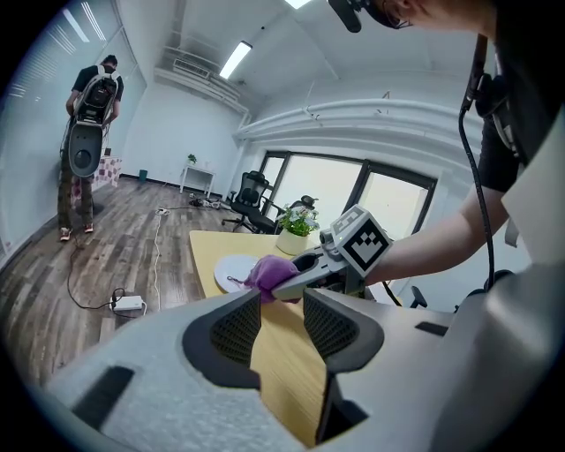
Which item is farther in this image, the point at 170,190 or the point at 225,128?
the point at 225,128

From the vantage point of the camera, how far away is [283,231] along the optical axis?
0.496 metres

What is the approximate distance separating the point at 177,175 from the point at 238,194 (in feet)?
7.918

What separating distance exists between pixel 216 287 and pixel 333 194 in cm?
207.0

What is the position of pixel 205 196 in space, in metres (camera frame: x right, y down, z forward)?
(-2.221, -0.777, 3.459)

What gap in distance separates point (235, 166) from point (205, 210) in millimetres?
1861

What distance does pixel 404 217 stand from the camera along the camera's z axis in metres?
1.264

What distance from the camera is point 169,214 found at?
1751 mm

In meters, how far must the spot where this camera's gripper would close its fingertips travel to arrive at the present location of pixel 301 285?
0.084

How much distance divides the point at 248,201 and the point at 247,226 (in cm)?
52.3

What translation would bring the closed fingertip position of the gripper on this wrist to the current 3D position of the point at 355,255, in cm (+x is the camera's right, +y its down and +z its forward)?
(8.4, -1.2, 4.8)

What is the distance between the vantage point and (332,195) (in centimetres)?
200.7

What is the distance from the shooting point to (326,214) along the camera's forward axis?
6.708ft

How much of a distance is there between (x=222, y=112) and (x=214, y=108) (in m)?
0.264

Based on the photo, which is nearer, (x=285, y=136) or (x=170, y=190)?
(x=285, y=136)

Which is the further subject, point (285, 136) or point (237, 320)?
point (285, 136)

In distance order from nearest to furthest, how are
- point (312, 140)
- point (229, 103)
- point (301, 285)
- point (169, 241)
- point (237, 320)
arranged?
point (237, 320) → point (301, 285) → point (169, 241) → point (312, 140) → point (229, 103)

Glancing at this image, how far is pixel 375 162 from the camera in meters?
1.506

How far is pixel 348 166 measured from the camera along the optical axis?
6.125 ft

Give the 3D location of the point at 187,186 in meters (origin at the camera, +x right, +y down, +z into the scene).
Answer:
(-2.824, -1.093, 3.391)

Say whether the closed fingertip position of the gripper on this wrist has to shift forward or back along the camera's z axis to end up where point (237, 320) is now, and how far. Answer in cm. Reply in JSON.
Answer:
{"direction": "back", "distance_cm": 3.0}

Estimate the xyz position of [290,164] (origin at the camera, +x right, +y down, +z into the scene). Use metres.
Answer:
(0.141, -1.293, 2.785)

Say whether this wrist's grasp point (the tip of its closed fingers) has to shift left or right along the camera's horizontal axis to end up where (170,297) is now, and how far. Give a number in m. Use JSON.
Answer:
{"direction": "left", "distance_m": 0.828}

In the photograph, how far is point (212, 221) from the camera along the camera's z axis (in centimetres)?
224.0

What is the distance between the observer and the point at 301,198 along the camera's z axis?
221.7cm

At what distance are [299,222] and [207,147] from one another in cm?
417.2

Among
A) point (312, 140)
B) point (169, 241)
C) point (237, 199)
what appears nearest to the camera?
point (169, 241)
